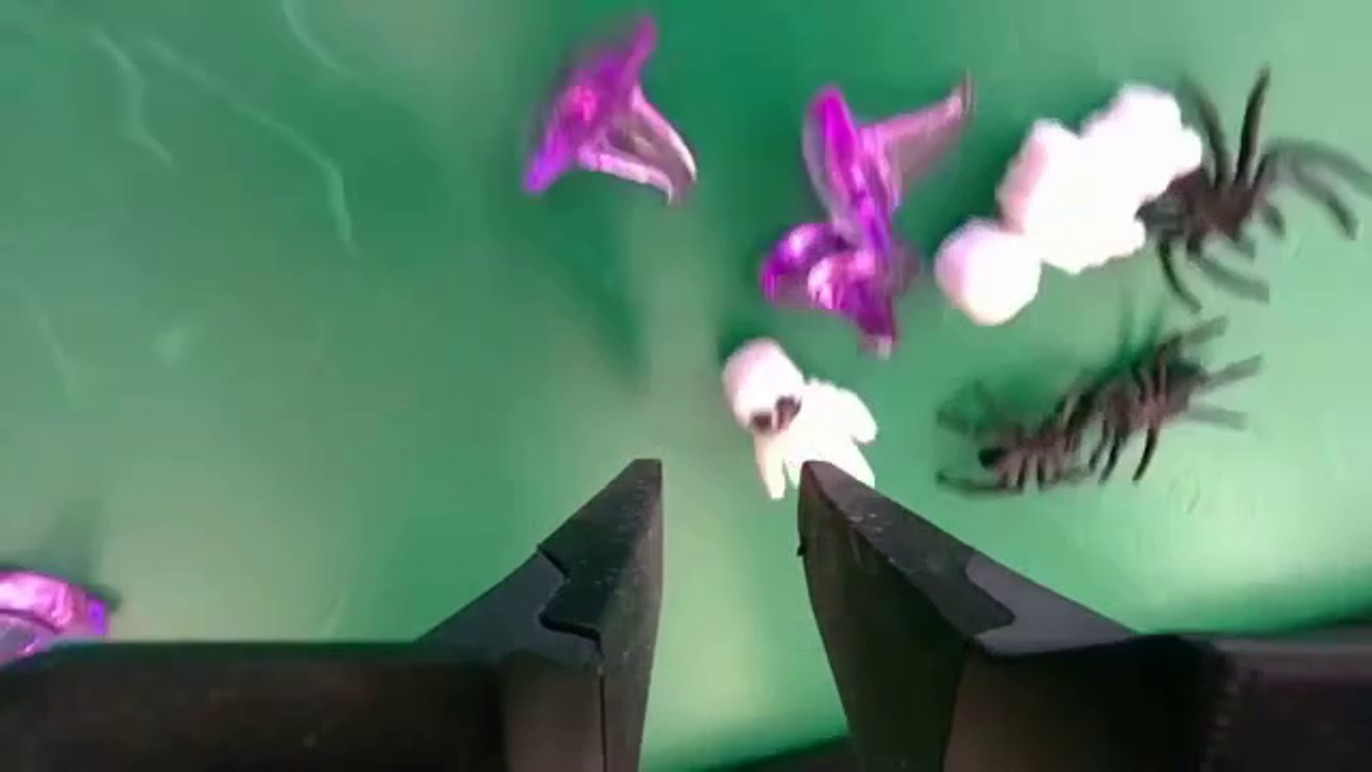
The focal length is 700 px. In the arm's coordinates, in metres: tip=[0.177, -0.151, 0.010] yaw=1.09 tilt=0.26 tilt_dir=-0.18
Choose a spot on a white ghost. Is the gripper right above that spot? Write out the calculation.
White ghost: at (798, 421)
Where the gripper would land: (732, 430)
Error right in the picture ≈ 0.010 m
Error up in the picture ≈ 0.006 m
Picture right, in the arm's axes = (cos(yaw), sin(yaw)) = (cos(1.09), sin(1.09)) = (0.462, 0.887)
Picture up, in the arm's axes = (-sin(yaw), cos(yaw)) = (-0.887, 0.462)
Move = error right * picture right + error up * picture up = 0.010 * (0.462, 0.887) + 0.006 * (-0.887, 0.462) = (-0.001, 0.012) m
New position = tip + move = (0.177, -0.151) + (-0.001, 0.012) = (0.176, -0.139) m
Length of the move = sqrt((-0.001)^2 + 0.012^2) = 0.012 m
Lined up (within 0.02 m)? 0.012 < 0.02, so yes
